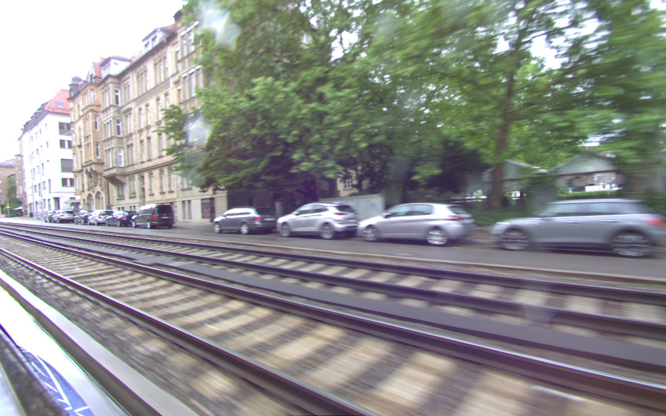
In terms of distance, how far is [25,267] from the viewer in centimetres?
899

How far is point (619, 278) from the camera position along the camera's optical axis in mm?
5450

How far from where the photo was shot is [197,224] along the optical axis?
1113 inches

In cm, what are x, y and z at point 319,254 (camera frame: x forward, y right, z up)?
(871, -21, -116)

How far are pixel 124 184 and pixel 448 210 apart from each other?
1642 inches

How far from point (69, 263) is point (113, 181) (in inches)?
1555

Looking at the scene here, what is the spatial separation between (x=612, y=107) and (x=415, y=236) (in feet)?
24.7

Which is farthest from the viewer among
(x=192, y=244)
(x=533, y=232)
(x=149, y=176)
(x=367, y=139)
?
(x=149, y=176)

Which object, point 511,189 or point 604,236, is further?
point 511,189

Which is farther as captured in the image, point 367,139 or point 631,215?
point 367,139

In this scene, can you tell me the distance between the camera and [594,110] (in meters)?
10.7

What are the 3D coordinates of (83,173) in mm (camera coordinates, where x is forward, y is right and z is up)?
(52018, -36729, 4932)

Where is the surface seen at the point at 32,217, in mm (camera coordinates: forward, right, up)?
(77147, -65969, -2239)

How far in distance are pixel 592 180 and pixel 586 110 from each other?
30.5 ft

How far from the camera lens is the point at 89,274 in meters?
7.97

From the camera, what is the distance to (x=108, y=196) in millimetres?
46803

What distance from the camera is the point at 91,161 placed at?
4657cm

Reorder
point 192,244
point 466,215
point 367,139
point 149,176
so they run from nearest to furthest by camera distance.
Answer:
point 466,215
point 192,244
point 367,139
point 149,176

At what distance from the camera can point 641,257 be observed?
8054 millimetres

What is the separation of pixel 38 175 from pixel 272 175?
3077 inches

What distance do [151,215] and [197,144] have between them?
281 inches

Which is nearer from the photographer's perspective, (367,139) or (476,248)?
(476,248)

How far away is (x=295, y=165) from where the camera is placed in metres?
20.9
